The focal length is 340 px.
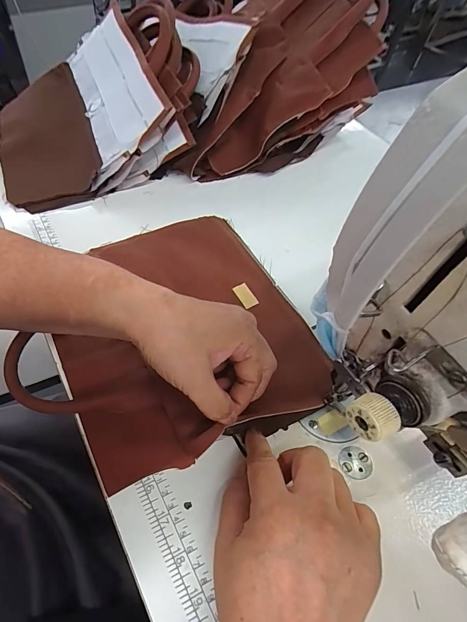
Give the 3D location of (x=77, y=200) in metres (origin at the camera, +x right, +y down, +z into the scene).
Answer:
(-0.192, -0.129, 0.411)

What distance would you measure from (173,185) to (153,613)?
1.455ft

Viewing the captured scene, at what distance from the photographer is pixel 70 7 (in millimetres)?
1465

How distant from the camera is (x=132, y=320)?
21.4 centimetres

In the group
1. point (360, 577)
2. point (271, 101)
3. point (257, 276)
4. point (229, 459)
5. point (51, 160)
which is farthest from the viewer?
point (271, 101)

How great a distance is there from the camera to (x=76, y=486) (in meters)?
0.34

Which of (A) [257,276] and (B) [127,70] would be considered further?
(B) [127,70]

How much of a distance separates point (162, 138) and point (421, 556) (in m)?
0.47

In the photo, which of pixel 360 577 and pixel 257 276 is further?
pixel 257 276

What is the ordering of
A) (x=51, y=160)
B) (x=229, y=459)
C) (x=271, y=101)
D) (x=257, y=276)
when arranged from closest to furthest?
(x=229, y=459) → (x=257, y=276) → (x=51, y=160) → (x=271, y=101)

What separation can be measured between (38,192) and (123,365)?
258 millimetres

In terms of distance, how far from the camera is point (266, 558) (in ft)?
0.55

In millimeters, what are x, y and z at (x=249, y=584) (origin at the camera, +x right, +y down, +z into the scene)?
(7, 143, 164)

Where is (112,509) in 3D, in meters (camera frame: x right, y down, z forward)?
(-0.086, 0.142, 0.215)

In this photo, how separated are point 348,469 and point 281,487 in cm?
9.3

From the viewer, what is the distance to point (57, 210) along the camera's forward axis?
396mm

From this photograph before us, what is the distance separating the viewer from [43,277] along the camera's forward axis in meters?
0.21

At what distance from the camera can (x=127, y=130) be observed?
417mm

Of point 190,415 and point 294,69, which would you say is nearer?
point 190,415

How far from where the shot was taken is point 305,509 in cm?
18.6

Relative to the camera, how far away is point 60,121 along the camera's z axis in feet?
1.52

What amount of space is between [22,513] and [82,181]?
376mm

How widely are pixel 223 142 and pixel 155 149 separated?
8.7cm
